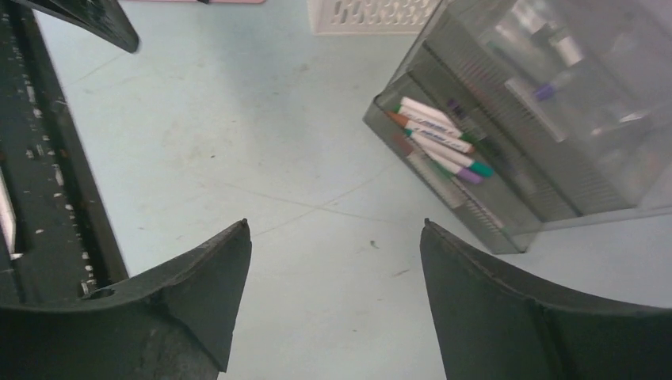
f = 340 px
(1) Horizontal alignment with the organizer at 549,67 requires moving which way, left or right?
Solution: For the organizer at 549,67, it's right.
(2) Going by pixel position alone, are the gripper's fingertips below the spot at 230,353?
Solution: No.
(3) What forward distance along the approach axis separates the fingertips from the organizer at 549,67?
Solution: About 8.6 inches.
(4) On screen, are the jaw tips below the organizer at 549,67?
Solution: Yes.
